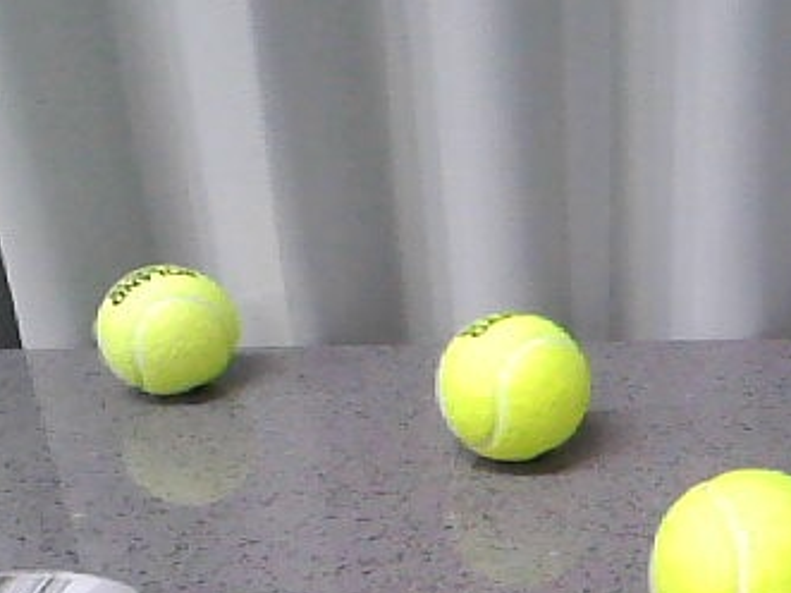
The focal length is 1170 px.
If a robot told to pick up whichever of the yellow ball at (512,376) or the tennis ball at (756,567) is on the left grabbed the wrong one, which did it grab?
the tennis ball
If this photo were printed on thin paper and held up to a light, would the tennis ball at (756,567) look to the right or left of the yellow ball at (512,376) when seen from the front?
right
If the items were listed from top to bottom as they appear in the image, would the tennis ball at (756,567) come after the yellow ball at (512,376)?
yes
